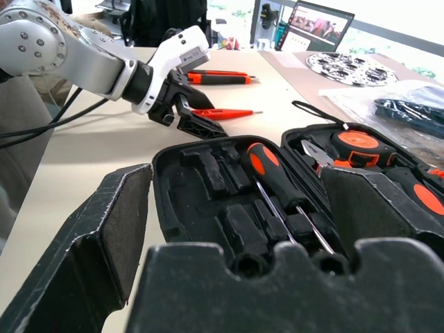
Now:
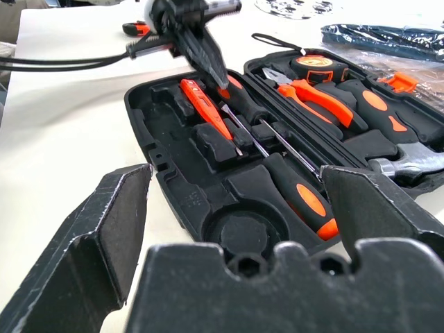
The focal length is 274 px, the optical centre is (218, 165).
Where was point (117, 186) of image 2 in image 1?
on the gripper
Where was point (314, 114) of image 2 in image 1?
hidden
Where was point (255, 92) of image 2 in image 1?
[292, 171]
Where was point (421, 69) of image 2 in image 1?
out of view
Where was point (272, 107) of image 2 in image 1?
[310, 193]
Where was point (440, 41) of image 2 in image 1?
out of view
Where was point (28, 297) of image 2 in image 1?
on the gripper
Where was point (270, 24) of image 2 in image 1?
[319, 87]
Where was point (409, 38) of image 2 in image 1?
out of view
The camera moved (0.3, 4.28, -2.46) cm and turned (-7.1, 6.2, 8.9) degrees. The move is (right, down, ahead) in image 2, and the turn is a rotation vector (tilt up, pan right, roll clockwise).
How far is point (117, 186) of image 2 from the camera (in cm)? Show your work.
In image 1: it moves with the camera, so can't triangulate
Depth by eye ≈ 7.2 cm
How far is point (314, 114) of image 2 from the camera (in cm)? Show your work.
In image 1: hidden, so can't triangulate
Depth by eye ≈ 26.5 cm
